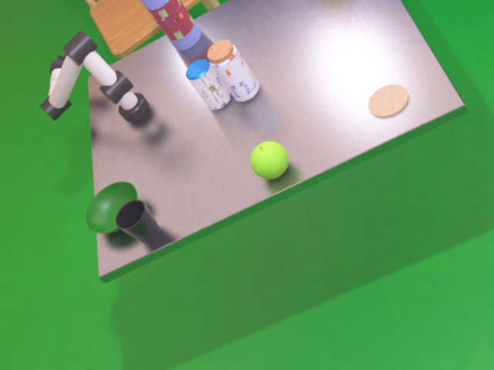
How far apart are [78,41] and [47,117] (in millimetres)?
1708

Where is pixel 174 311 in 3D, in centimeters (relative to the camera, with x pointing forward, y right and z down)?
(239.3, -23.9, 41.9)

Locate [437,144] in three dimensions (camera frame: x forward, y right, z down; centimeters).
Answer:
(230.5, 60.8, -13.0)

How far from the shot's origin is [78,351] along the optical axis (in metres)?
2.481

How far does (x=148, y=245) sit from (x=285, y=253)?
2.528 ft

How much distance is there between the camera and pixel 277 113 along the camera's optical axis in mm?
1704

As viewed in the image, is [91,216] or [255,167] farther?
[91,216]

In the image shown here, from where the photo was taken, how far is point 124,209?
1.633 meters

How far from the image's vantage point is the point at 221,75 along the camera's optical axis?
1.713 metres

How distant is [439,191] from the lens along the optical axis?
7.215 feet

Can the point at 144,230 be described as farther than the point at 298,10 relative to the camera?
No

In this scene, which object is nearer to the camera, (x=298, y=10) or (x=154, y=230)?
(x=154, y=230)

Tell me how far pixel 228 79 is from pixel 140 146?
31.3 cm

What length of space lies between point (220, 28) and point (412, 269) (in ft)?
2.887

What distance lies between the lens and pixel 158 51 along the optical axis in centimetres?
207.7

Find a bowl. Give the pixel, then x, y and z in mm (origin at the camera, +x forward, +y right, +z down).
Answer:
[109, 206], at (1769, -338, 54)

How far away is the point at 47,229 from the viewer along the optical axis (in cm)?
293.4

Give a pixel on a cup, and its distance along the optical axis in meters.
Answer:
(143, 227), 1.595 meters

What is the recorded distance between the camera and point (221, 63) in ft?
5.518
